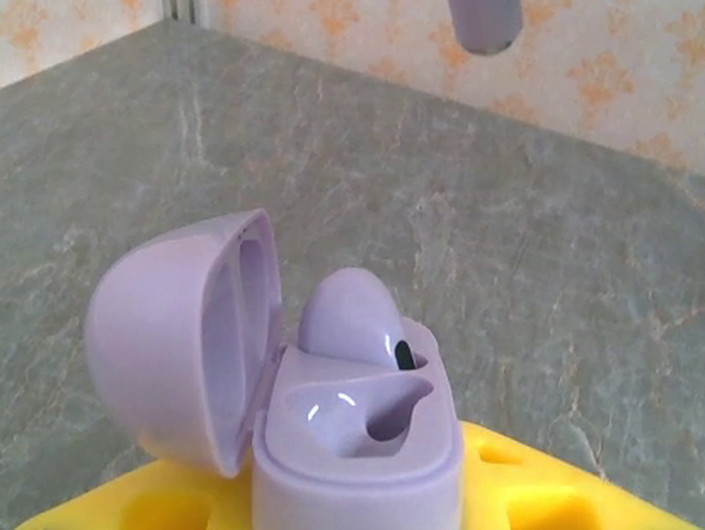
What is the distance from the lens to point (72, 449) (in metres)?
0.321

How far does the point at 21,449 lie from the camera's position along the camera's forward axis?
0.319 m

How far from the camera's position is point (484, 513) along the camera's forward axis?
66 millimetres

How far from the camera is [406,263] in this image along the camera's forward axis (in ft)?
1.451

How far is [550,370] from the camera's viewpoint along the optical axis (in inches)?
15.00

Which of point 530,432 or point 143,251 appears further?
point 530,432

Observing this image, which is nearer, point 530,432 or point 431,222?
point 530,432

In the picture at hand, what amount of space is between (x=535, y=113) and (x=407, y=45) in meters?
0.148

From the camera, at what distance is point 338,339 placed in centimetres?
7.9

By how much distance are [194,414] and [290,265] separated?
0.376 m

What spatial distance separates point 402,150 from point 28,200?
11.30 inches

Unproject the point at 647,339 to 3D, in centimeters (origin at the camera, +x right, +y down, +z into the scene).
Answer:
(17.7, 4.4, 40.4)

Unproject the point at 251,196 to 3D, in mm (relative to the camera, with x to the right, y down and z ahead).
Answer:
(-74, -50, 486)

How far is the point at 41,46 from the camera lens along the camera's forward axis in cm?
64.0

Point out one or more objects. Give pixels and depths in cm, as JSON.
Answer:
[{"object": "bench", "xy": [629, 265], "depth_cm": 45.8}, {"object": "open lavender case", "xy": [355, 478], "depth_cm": 5.6}]

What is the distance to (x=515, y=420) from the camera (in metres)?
0.353

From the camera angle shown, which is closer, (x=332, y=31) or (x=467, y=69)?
(x=467, y=69)

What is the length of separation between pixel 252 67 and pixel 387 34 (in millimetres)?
145
